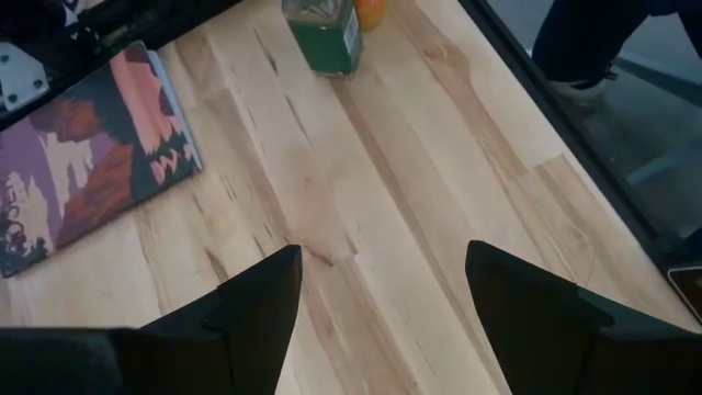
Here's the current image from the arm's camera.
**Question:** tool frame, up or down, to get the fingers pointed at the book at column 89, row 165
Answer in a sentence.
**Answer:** Move the gripper down.

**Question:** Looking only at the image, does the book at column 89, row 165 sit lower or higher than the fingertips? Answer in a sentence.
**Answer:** In the image, the book at column 89, row 165 appears higher than the fingertips.

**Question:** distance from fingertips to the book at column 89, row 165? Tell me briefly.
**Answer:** About 35.8cm.

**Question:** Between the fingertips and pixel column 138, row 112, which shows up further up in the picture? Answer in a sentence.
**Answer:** Pixel column 138, row 112 is further up in the picture.

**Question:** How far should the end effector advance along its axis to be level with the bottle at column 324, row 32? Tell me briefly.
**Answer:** Approximately 19.9cm.

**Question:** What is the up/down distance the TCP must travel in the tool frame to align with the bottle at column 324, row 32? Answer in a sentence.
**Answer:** Shift 8.4cm up to line up.

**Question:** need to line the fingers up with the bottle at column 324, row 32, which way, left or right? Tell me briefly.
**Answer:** Left for the bottle at column 324, row 32.

